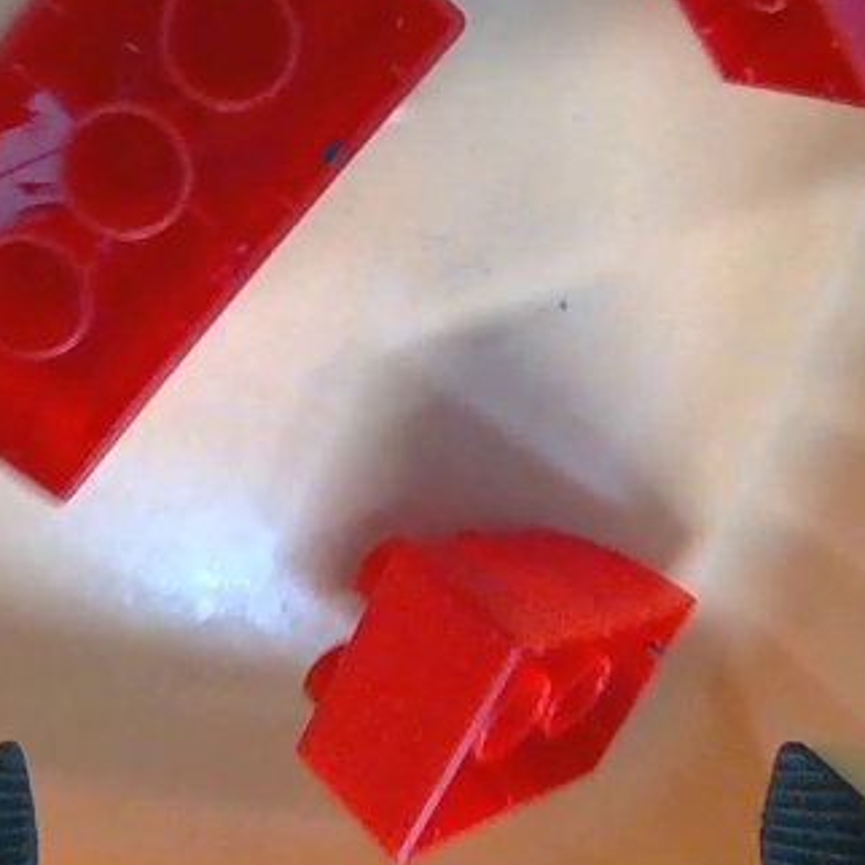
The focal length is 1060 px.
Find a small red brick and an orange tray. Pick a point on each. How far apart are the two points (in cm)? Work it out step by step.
Small red brick: pixel (487, 678), depth ≈ 11.5 cm
Orange tray: pixel (595, 318), depth ≈ 13.6 cm
Offset across the image ≈ 4.4 cm
Depth offset = 13.6 - 11.5 = 2.1 cm
Distance = sqrt(offset across the image^2 + depth offset^2) = sqrt(4.4^2 + 2.1^2) = 4.9 cm
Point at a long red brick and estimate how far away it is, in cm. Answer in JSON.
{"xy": [130, 170], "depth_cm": 10.1}
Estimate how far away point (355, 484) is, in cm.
13.9
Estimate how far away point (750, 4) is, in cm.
10.9
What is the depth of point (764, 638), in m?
0.152
